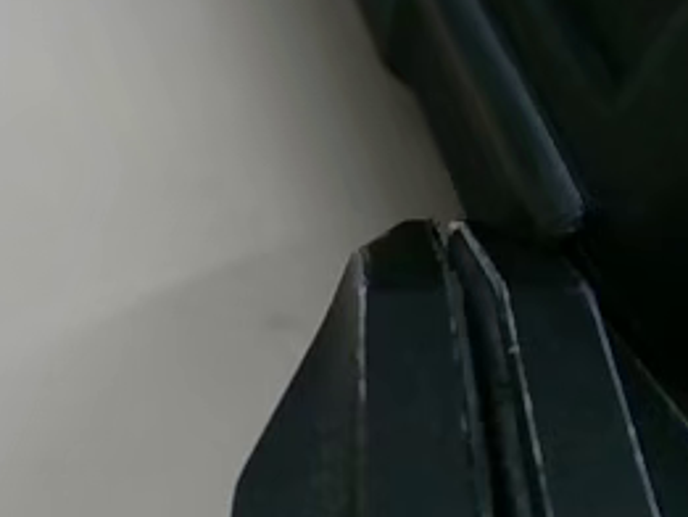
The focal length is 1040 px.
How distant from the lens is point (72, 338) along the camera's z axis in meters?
0.11

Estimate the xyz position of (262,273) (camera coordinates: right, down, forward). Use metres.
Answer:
(-0.009, 0.001, 0.113)

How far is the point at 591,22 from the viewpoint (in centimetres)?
7.9

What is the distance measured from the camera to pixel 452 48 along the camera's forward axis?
0.09 metres

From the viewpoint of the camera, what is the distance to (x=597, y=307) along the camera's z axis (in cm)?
8.0

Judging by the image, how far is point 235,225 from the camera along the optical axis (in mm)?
117

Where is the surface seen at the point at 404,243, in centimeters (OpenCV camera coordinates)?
(0.5, -0.1, 8.4)

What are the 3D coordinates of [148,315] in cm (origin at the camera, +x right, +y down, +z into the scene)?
(-2.0, 0.6, 10.8)

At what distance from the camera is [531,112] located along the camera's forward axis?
8.5 cm

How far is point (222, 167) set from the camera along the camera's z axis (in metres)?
0.12

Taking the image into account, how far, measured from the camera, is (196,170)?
12.1 cm

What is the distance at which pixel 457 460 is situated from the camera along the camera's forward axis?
0.06 m
